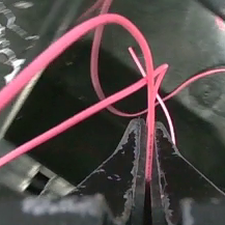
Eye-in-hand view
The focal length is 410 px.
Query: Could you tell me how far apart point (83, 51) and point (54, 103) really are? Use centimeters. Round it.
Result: 4 cm.
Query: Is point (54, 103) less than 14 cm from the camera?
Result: No.
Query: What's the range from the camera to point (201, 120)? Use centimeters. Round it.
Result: 25 cm.
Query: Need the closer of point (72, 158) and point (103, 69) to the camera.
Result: Point (72, 158).
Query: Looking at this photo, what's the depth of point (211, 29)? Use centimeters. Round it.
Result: 23 cm.
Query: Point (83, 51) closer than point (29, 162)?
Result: No.
